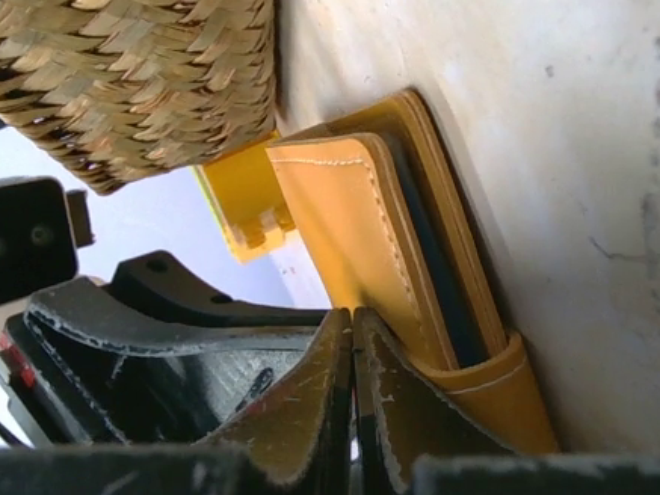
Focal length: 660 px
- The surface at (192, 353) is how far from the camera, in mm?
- 181mm.
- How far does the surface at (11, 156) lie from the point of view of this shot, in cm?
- 70cm.
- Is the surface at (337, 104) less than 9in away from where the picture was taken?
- Yes.
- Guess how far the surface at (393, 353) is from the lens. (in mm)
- 110mm.
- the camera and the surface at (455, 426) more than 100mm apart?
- No.
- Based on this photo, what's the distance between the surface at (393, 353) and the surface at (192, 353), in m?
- 0.09m.
